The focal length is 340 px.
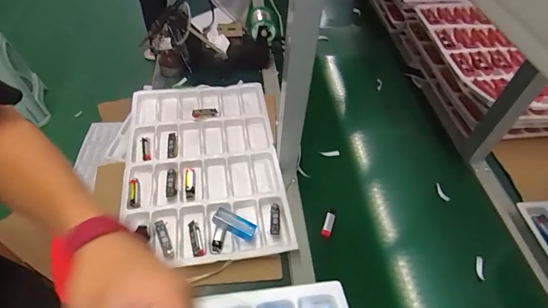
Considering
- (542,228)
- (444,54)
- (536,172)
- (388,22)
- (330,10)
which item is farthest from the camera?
(330,10)

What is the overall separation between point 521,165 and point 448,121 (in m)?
0.19

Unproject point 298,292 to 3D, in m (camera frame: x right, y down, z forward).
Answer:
(0.030, 0.166, 0.406)

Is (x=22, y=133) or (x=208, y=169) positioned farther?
(x=208, y=169)

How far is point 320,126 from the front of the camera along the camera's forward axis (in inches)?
32.16

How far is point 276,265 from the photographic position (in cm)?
60.2

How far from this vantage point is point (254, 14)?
90.8 cm

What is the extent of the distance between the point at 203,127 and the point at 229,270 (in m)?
0.34

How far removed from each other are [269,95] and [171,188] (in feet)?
1.27

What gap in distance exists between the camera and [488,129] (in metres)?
0.72

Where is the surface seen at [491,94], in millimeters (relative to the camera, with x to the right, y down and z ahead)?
(473, -130, 736)

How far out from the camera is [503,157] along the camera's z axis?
0.79 meters

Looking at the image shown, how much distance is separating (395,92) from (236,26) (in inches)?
20.83

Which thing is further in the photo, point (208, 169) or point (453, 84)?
point (453, 84)

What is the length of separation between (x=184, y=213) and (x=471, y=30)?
876mm

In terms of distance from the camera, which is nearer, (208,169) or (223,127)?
(208,169)

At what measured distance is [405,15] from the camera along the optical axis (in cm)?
102.8

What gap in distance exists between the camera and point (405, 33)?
41.70 inches

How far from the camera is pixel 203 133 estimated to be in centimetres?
78.2

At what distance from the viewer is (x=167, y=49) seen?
0.86m

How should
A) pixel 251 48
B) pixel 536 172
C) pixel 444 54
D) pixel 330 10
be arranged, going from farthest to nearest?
pixel 330 10 > pixel 251 48 > pixel 444 54 > pixel 536 172

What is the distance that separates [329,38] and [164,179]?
71.2 cm

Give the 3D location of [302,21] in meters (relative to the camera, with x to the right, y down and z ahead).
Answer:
(0.085, -0.397, 1.014)
